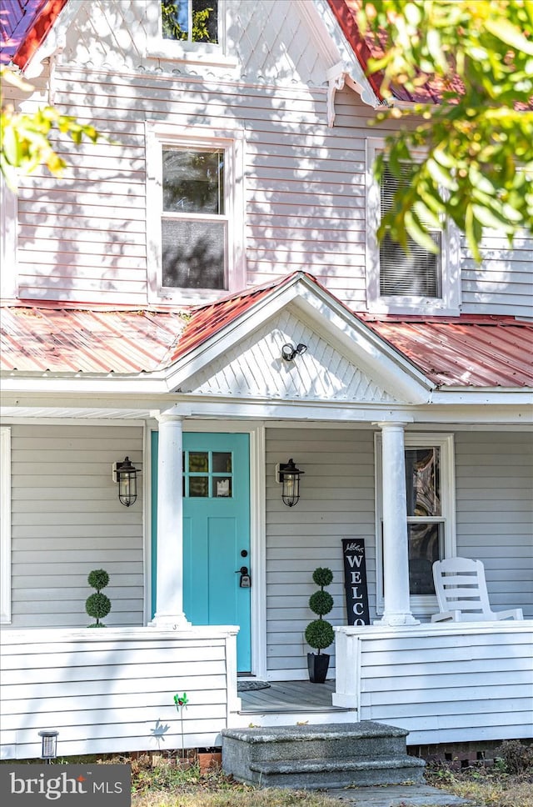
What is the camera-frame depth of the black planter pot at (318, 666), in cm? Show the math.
Edge pixels: (318, 653), (318, 683)
Actual size parallel to the image plane ≈ 28.4 cm
Size in the image = 683 - 653 = 30 px
Focal length ≈ 1150 px
Depth = focal length * actual size / size in the image = 1150 * 28.4 / 30 = 1088.7 cm
